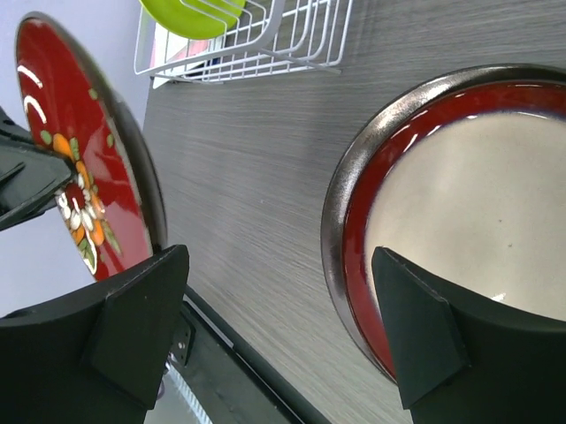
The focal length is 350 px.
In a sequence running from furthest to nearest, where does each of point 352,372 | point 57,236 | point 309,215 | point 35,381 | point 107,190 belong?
point 57,236 → point 309,215 → point 352,372 → point 107,190 → point 35,381

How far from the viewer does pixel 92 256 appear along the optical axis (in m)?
0.227

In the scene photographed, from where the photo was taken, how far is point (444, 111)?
22.8 cm

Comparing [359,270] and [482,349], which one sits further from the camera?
[359,270]

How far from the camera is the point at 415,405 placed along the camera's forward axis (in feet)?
0.331

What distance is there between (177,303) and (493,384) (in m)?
0.110

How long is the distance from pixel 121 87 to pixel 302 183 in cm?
55.8

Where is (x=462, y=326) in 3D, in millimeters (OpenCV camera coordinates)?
(39, 25, 75)

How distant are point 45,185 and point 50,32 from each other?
0.120 metres

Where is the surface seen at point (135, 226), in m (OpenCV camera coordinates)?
(-0.074, 0.007, 0.171)

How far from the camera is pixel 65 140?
20.9 cm

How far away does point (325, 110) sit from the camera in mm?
352

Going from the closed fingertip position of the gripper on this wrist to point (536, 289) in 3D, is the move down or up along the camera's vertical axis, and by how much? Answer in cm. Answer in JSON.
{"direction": "down", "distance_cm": 2.6}

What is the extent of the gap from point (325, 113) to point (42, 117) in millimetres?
241

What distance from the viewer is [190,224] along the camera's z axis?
56.1cm

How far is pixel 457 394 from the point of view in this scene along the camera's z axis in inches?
3.02

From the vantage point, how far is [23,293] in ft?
2.347

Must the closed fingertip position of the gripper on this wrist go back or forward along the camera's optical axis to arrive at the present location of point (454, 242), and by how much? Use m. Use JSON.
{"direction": "forward", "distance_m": 0.078}

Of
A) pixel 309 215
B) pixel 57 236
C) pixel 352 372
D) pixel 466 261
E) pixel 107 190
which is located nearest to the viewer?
pixel 107 190

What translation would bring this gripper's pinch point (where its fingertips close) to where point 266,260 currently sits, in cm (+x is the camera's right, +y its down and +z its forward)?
(-1.8, 3.9, 26.0)

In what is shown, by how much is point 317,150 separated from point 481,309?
0.291 metres

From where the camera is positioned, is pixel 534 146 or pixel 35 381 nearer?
pixel 35 381

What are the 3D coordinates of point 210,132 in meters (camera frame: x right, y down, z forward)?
(-0.112, -0.120, 0.528)

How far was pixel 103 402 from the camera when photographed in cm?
8.3

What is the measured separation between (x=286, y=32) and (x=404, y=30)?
0.163 meters

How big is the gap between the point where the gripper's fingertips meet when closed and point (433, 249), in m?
0.138

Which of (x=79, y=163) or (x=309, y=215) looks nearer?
(x=79, y=163)
